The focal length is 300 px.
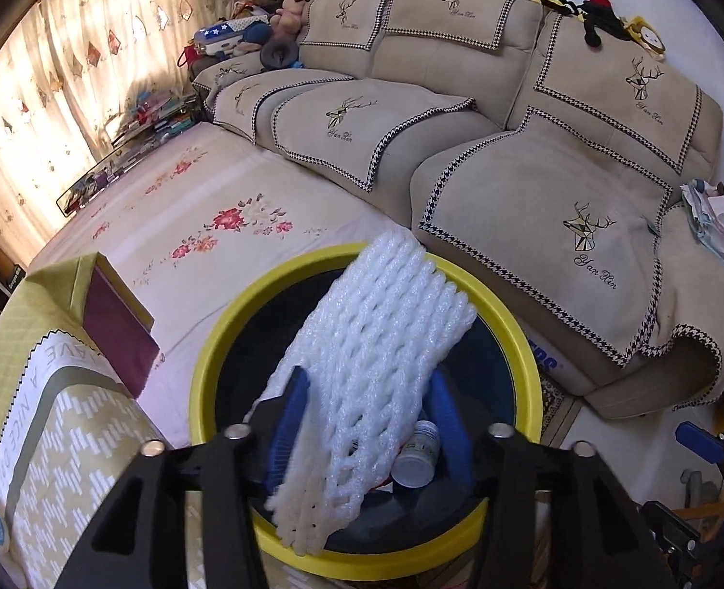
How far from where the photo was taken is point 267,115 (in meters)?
1.03

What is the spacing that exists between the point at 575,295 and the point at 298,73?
155.1 centimetres

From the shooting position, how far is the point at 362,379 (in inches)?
4.57

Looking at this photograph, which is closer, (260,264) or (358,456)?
(358,456)

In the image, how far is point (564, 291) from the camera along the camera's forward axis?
0.52m

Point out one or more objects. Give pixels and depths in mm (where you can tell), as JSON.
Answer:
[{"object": "white foam fruit net", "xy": [367, 359]}, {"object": "floral-covered low table", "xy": [213, 225], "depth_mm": 978}, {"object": "small white bottle", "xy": [417, 454], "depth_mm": 259}]

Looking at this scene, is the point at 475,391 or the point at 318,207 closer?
the point at 475,391

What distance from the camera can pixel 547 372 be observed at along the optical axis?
737 millimetres

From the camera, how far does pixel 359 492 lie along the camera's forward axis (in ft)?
0.32

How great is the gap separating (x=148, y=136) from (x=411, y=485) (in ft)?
8.00

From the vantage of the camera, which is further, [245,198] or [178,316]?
[245,198]

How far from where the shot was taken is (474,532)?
11.6 cm

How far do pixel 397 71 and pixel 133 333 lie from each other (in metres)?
1.36

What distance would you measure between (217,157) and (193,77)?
3.053 feet

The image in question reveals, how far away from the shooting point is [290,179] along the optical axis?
3.571ft

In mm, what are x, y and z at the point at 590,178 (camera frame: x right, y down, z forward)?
(646, -335, 612)

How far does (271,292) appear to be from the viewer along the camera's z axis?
8.60 inches

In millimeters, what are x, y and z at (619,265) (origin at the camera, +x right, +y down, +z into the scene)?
(552, -68, 456)
